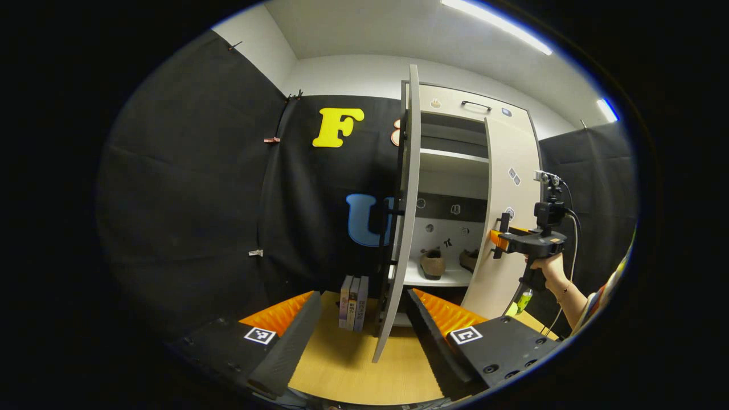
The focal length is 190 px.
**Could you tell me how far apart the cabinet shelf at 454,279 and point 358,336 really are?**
502mm

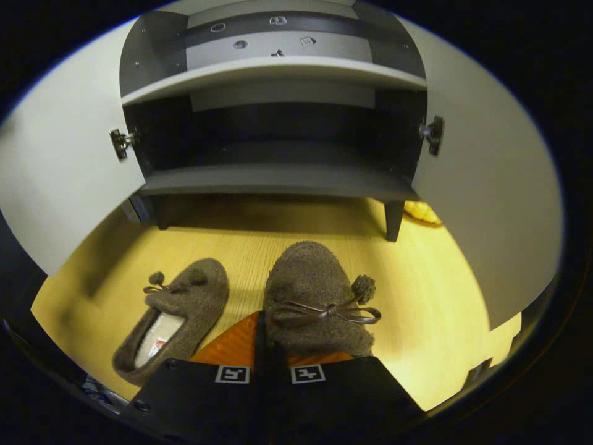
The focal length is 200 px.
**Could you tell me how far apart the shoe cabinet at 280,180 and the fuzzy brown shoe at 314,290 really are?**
187mm

